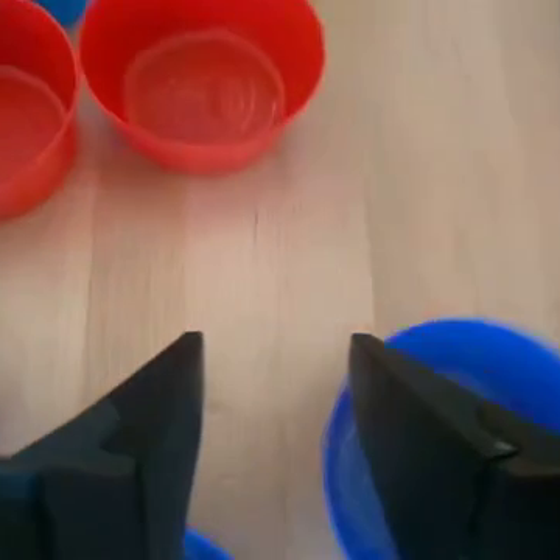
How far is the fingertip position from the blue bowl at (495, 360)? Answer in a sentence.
The separation between the fingertips and the blue bowl at (495, 360) measures 6.1 in.

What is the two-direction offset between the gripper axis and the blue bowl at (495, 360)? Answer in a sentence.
In the gripper's frame, pointing the fingers straight at the blue bowl at (495, 360) calls for a shift of 4.1 in to the right and 2.2 in down.

